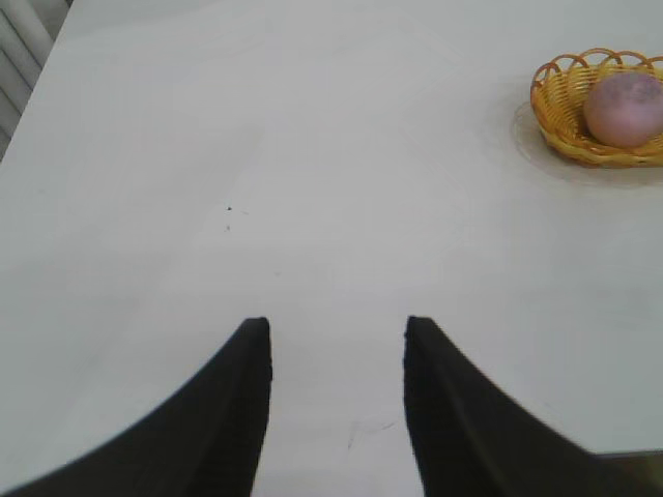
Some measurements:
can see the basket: True.
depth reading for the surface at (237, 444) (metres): 0.089
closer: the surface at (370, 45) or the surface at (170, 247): surface at (170, 247)
